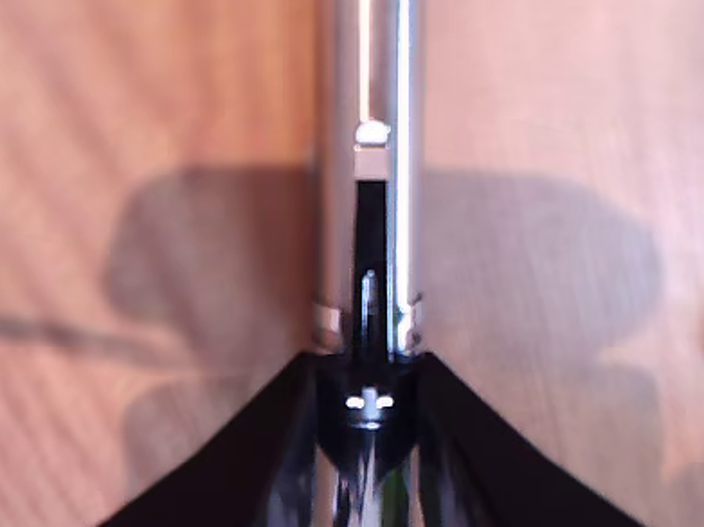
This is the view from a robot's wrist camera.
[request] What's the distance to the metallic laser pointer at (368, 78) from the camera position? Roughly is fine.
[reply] 5 in
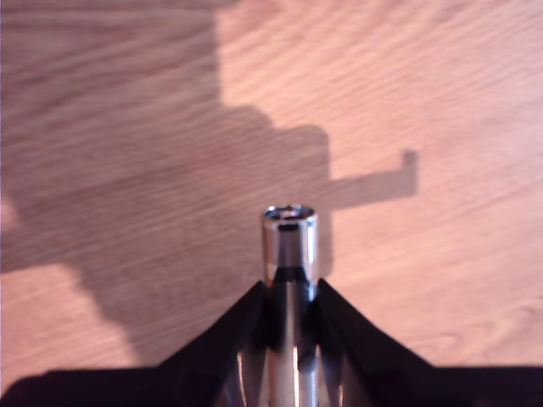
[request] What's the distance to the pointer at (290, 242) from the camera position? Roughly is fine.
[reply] 5 in
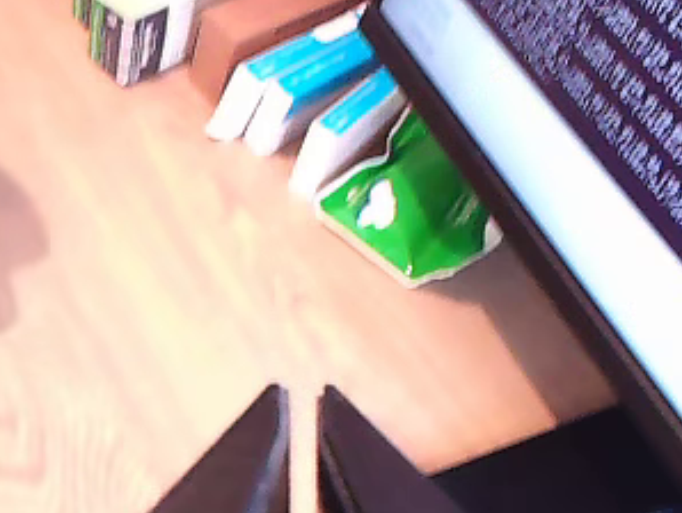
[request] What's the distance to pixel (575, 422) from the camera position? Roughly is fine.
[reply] 21 in
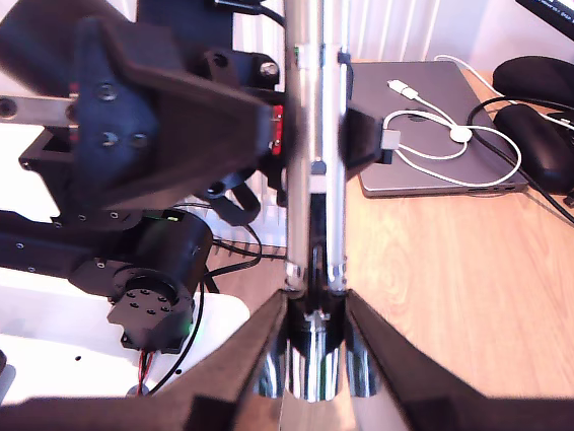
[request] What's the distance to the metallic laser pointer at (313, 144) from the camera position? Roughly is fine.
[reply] 5 in
